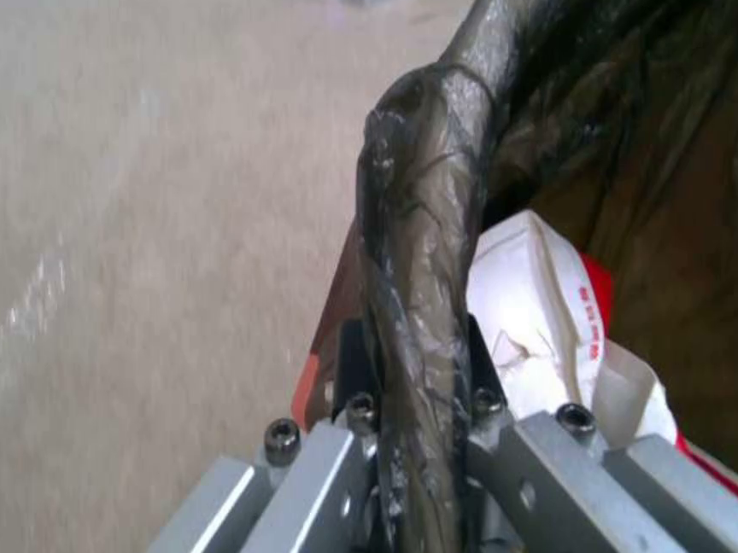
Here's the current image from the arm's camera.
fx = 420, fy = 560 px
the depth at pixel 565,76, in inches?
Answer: approximately 8.1 in
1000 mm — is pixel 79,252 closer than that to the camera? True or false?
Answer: true
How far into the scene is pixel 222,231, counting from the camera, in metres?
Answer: approximately 0.595 m
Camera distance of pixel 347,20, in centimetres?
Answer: approximately 102.6 cm
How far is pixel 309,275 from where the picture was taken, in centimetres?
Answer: approximately 58.6 cm
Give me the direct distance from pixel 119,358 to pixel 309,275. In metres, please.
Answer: approximately 0.245 m
